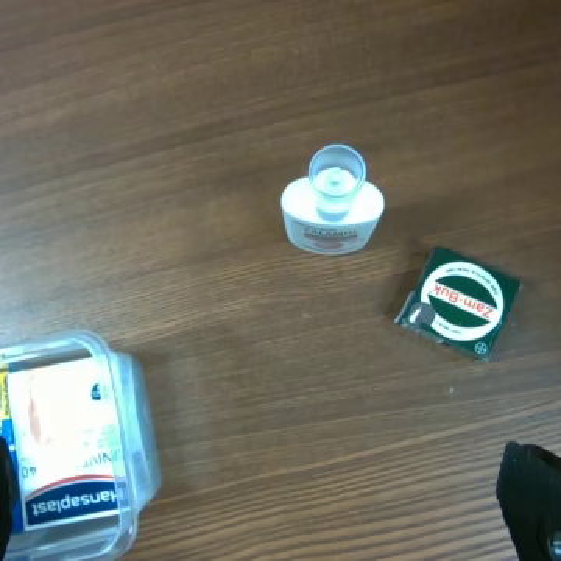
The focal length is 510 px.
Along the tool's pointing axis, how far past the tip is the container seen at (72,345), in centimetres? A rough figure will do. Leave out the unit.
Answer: 27
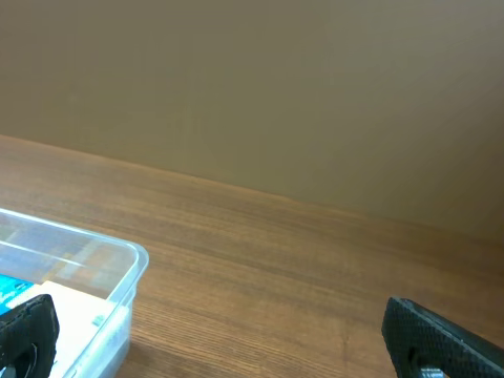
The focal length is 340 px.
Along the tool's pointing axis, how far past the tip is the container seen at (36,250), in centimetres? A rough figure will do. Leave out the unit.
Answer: 17
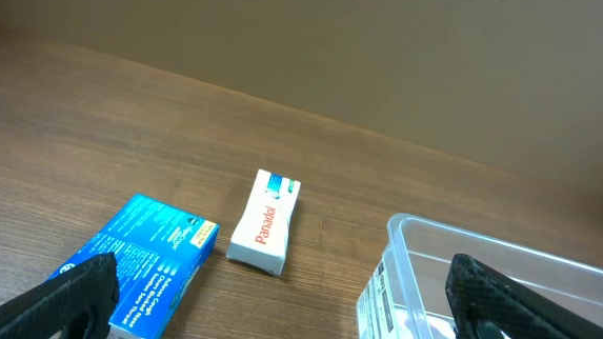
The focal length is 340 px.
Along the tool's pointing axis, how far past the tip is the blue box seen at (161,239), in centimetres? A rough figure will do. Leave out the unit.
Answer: 13
